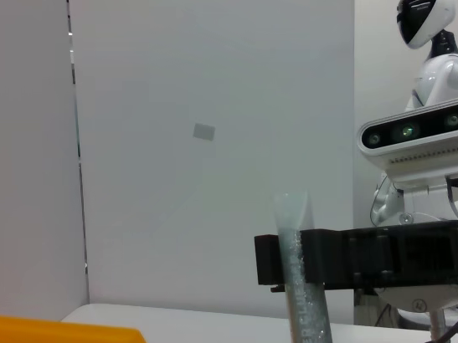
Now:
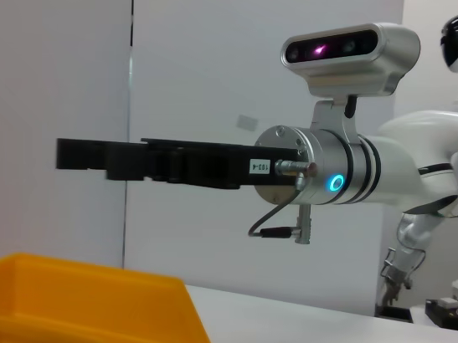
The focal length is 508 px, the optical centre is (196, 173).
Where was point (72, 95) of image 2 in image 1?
[9, 122]
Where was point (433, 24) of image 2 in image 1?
[388, 1]
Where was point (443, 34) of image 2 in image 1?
[399, 11]
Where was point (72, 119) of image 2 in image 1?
[12, 147]
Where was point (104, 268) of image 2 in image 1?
[52, 322]
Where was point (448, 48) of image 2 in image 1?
[404, 26]
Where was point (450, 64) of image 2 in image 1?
[408, 42]
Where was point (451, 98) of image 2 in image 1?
[412, 74]
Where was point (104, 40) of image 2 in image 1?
[40, 56]
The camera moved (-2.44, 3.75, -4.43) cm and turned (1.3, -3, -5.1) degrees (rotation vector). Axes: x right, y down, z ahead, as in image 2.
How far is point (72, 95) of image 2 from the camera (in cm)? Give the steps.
Same point in image 1: (9, 122)
Lens distortion: small
With the camera's turn undone = (9, 122) rotated by (-1.3, 3, 5.1) degrees = (44, 119)
Shift in x = 44 - 72 = -28 px
Pixels from centre = 44 - 196 = -152 px
Depth = (focal length × move right - pixels from centre × move ahead) / shift = (508 × (-2.44) - (-152) × (-4.43)) / (-28) = (-1239.52 - 673.36) / (-28) = -1912.88 / (-28) = 68.3 cm
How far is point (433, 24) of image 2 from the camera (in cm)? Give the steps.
Same point in image 1: (388, 1)
Lens distortion: small
With the camera's turn undone = (388, 1) rotated by (-1.3, 3, 5.1) degrees = (432, 29)
Shift in y = 29 - 24 = 5 px, too small to triangulate
Depth by eye ≈ 234.8 cm
